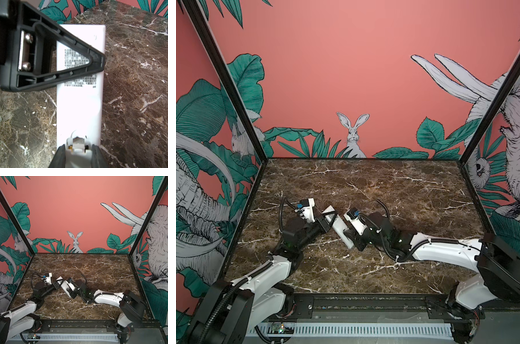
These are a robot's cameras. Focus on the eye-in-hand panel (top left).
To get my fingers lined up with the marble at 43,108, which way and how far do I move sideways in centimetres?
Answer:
left: 8.8
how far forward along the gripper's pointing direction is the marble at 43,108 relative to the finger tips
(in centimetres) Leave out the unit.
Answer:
16.7
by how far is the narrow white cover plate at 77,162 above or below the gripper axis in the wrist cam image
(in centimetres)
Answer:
down: 0.2
